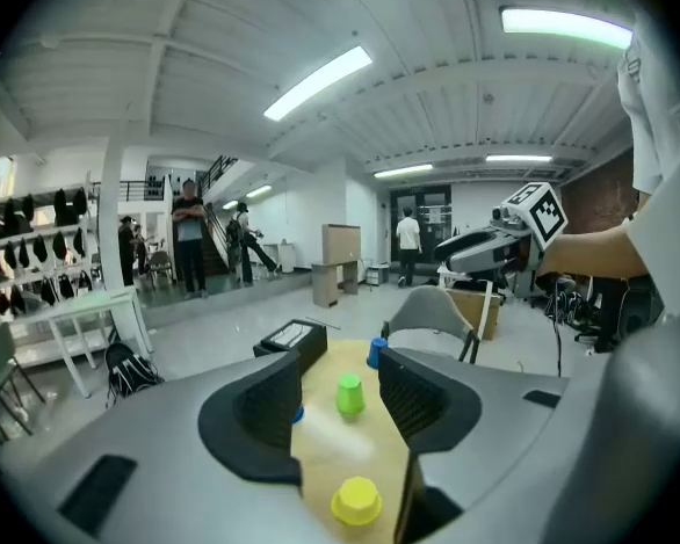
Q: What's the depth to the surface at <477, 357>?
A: Close to 4.5ft.
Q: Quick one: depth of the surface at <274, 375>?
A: 0.2ft or so.
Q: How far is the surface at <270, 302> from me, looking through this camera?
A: 9.8ft or so.
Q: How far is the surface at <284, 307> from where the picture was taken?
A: It's about 9.0ft away.
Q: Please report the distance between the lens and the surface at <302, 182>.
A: Roughly 12.6ft.
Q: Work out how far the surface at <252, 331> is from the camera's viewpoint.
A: It's about 6.6ft away.
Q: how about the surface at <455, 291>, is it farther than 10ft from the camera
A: Nope
